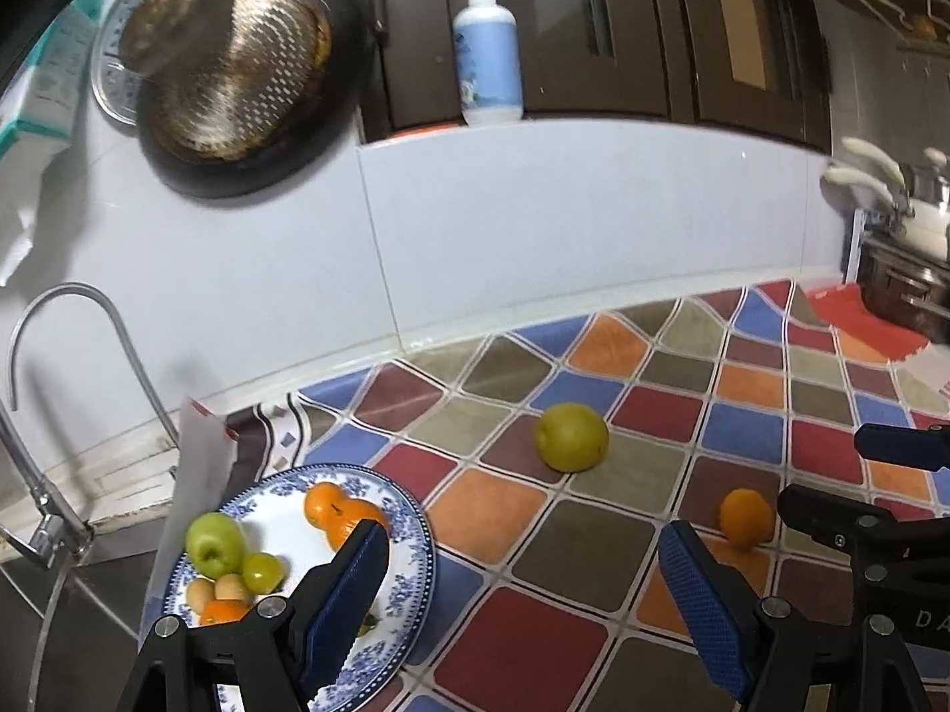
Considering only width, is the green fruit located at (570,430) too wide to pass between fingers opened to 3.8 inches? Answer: No.
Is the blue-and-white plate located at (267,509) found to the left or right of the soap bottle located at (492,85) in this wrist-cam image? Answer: left
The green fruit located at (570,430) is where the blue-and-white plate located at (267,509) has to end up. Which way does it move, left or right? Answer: right
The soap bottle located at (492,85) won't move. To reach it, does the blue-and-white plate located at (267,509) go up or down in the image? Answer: up
